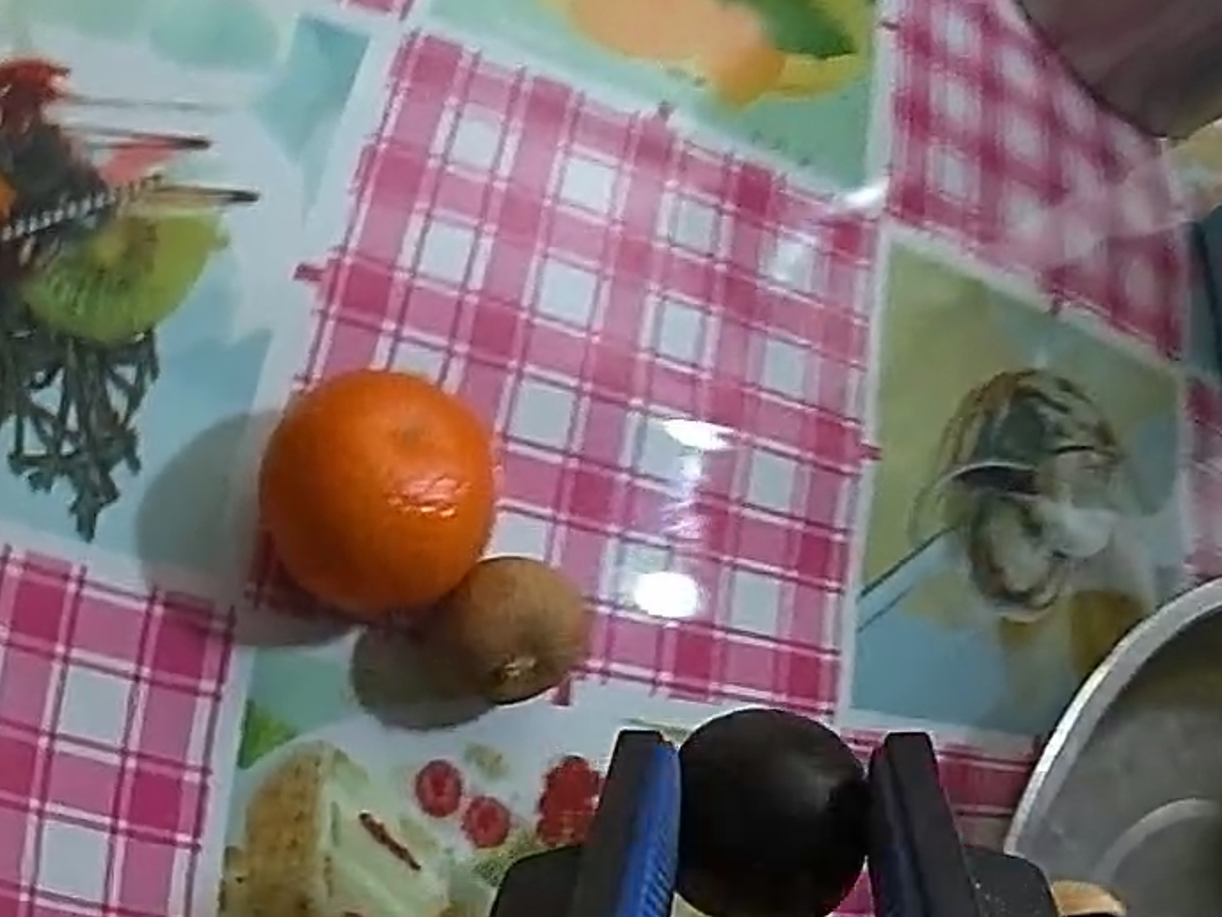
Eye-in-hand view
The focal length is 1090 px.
Input: From this photo, how wide is the small brown fruit at (508, 631) (centimetres)? Just the number.
Output: 2.5
Input: Which of the dark round fruit at (775, 791) or the small brown fruit at (508, 631) is the shorter distance from the camera?
Output: dark round fruit
